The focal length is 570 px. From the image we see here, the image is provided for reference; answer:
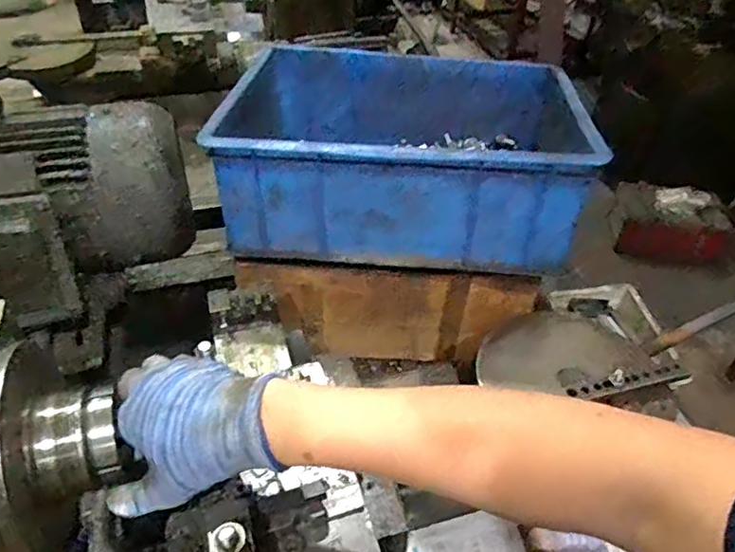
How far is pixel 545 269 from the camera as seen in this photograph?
63.9 cm

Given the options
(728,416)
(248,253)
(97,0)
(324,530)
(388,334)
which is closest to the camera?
(324,530)

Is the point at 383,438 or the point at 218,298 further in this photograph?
the point at 218,298

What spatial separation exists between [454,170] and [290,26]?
842mm

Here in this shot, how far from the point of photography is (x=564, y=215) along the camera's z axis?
0.583 metres

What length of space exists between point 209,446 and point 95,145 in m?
0.421

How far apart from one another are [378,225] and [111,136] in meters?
0.308

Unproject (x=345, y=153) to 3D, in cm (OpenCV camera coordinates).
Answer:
(-2.1, -11.7, 54.7)

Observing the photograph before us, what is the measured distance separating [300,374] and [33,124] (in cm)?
41.0

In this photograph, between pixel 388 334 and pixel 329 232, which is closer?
pixel 329 232

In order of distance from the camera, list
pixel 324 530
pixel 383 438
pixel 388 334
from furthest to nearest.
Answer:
1. pixel 388 334
2. pixel 324 530
3. pixel 383 438

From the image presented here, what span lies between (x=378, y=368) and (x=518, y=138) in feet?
1.229

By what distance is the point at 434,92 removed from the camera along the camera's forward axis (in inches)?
32.14

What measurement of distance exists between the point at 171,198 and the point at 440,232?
1.013 feet

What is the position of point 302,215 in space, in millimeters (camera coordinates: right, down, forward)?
(-69, -64, 612)

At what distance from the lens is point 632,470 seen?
261 millimetres

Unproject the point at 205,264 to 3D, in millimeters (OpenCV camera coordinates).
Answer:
(-258, -19, 908)

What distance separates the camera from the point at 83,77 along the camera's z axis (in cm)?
120.3

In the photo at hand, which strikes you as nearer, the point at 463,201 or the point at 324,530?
the point at 324,530

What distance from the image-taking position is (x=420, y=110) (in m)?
0.836

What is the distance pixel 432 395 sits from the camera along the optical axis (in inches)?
12.27

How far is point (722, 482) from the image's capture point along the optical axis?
248 mm

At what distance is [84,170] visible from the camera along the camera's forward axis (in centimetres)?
61.8
